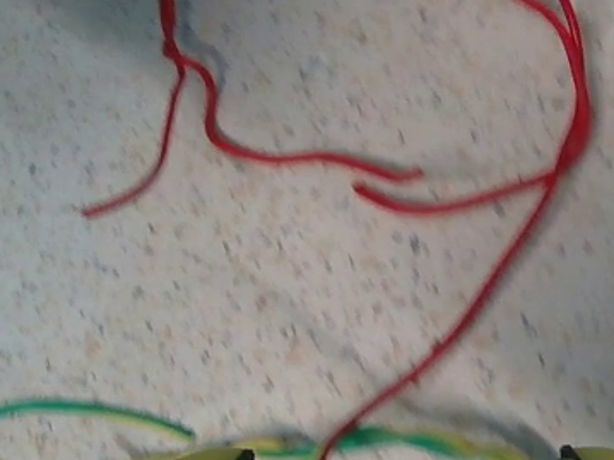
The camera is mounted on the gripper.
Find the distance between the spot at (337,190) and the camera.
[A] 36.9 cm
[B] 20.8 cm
[B]
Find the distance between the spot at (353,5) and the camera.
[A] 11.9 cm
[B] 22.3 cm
[B]
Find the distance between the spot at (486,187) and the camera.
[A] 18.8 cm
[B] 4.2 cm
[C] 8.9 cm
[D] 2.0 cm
[A]
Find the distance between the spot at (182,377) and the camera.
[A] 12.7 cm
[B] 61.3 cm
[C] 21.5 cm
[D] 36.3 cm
[C]
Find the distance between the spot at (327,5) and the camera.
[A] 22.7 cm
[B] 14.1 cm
[A]
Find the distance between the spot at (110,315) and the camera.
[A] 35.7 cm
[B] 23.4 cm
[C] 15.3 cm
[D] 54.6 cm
[B]
